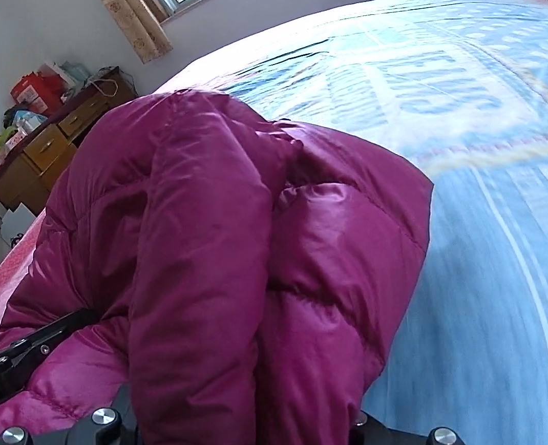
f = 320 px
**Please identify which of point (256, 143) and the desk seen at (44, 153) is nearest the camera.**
Point (256, 143)

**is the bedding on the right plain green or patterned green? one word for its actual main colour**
Blue

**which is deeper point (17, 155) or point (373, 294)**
Point (17, 155)

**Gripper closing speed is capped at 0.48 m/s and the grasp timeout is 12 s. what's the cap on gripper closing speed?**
The gripper closing speed is capped at 0.48 m/s.

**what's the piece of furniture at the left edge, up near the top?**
a wooden desk with drawers

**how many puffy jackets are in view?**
There is one puffy jacket.

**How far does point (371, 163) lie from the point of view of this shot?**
4.2 inches

